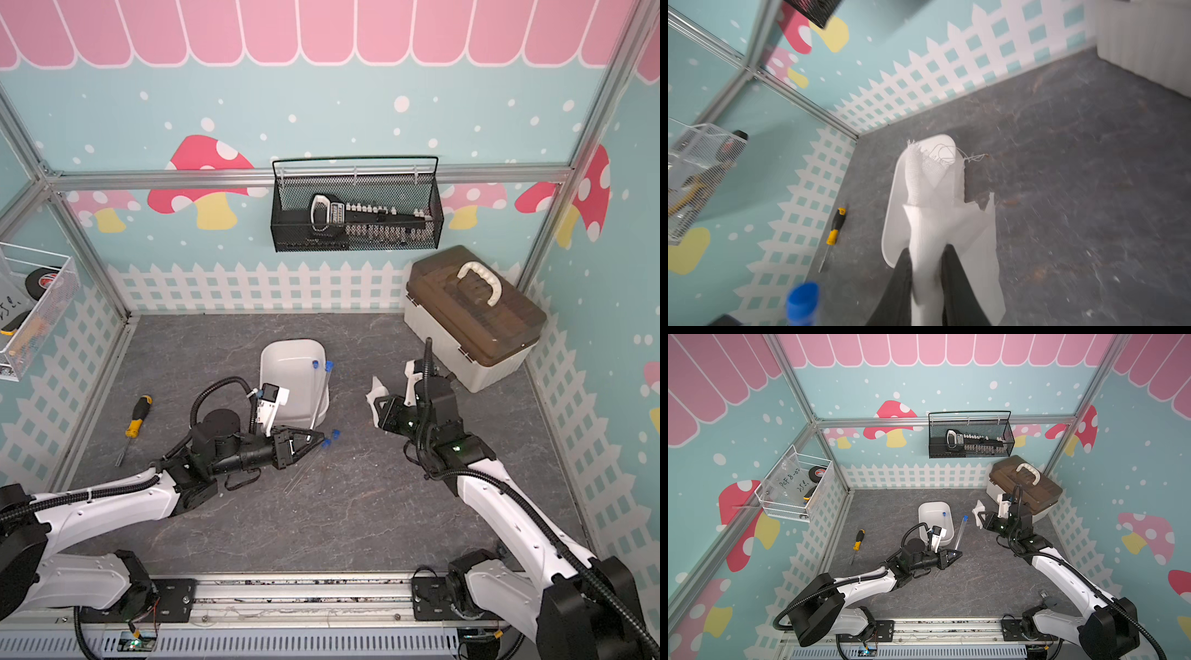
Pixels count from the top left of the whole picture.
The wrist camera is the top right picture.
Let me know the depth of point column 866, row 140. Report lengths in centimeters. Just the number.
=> 77.3
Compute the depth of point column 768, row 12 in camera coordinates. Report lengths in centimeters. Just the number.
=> 43.6
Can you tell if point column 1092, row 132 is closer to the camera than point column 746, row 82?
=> Yes.
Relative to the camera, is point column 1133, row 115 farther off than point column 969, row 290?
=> Yes.
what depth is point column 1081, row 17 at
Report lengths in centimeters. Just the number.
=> 35.5
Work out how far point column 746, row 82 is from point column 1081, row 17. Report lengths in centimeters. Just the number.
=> 94.9
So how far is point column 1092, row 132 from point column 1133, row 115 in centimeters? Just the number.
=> 5.1
